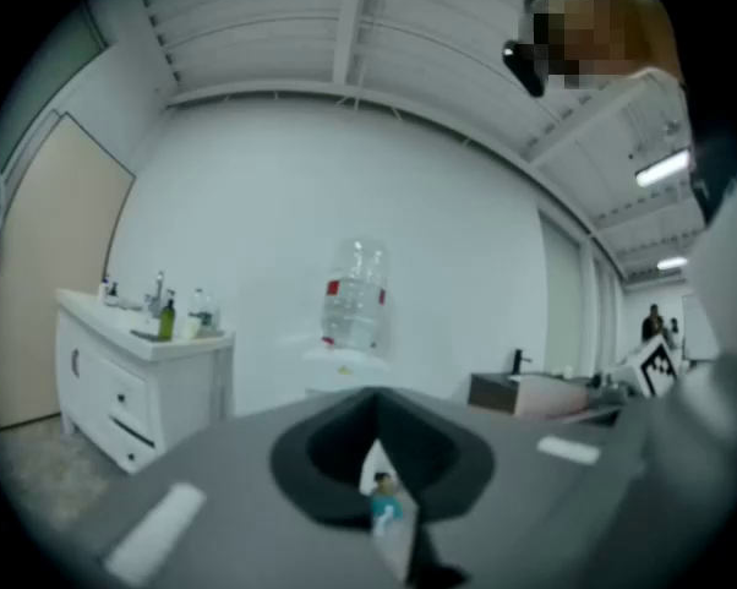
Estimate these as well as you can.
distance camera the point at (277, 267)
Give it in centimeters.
81cm
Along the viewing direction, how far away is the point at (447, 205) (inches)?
42in
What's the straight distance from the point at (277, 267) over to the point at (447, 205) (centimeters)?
107cm
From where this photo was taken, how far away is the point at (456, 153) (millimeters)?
1156mm
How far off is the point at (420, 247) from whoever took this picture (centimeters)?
100cm
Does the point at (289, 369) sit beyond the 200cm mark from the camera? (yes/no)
no
